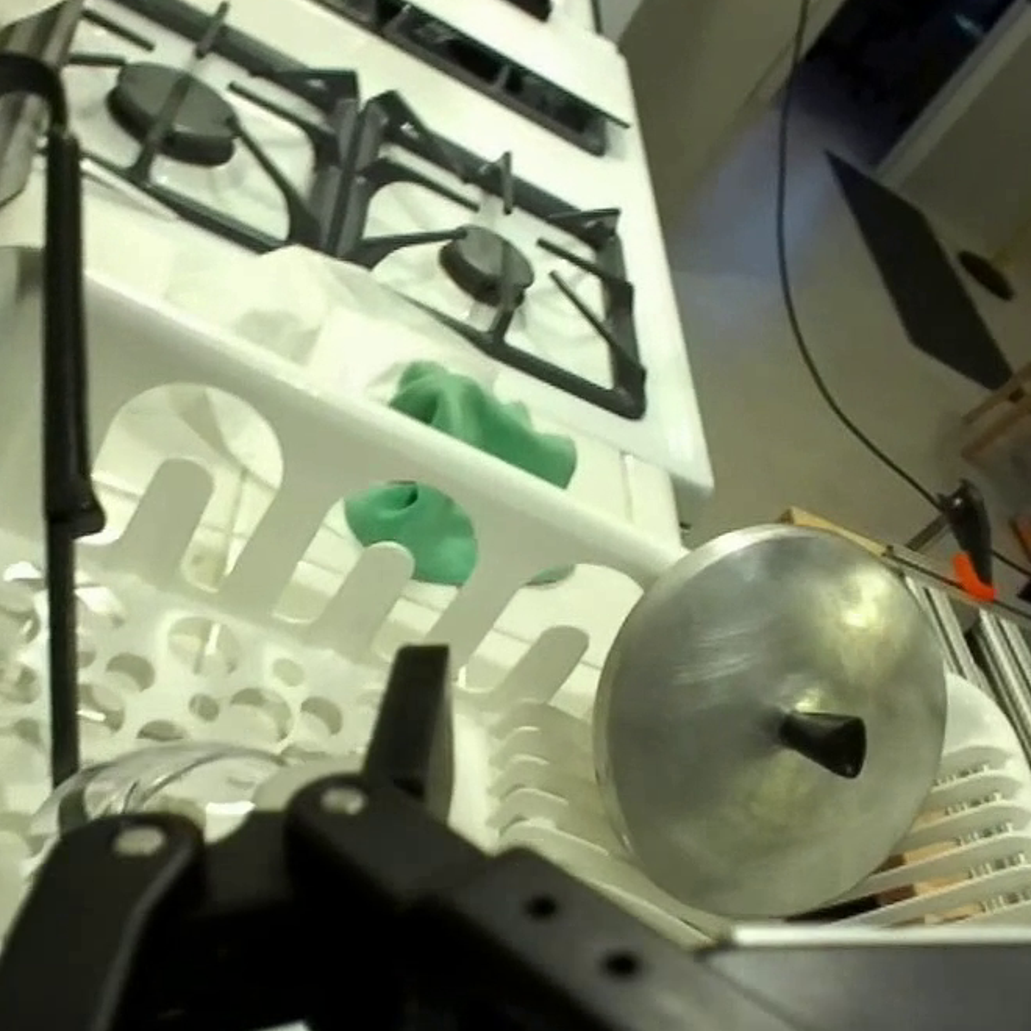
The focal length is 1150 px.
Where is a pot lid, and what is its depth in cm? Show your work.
Position in the image: (725, 697)
Opposite edges: (721, 916), (817, 529)
Apparent span = sqrt((817 - 721)^2 + (916 - 529)^2) = 399 px
Real span: about 15.5 cm
Distance = focal length * real span / apparent span = 1150 * 15.5 / 399 = 44.7 cm
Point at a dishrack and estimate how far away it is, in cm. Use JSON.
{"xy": [308, 427], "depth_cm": 39.9}
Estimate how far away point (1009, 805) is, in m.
0.481
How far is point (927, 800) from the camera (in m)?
0.465
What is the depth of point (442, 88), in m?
0.991
